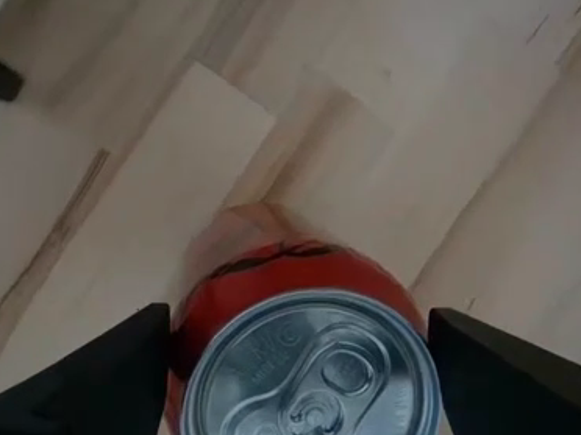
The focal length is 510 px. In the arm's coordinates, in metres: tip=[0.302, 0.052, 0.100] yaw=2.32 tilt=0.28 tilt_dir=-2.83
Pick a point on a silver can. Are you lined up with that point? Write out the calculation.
Silver can: at (311, 418)
Where the gripper would land: (313, 334)
Error right in the picture ≈ -0.002 m
Error up in the picture ≈ -0.013 m
Picture right, in the arm's axes = (cos(yaw), sin(yaw)) = (cos(2.32), sin(2.32)) = (-0.681, 0.732)
Picture up, in the arm's axes = (-sin(yaw), cos(yaw)) = (-0.732, -0.681)
Move = error right × picture right + error up × picture up = -0.002 × (-0.681, 0.732) + (-0.013) × (-0.732, -0.681) = (0.011, 0.007) m
New position = tip + move = (0.302, 0.052) + (0.011, 0.007) = (0.313, 0.059) m
Length of the move = √(0.011² + 0.007²) = 0.013 m
Lined up (within 0.02 m)? 0.013 < 0.02, so yes
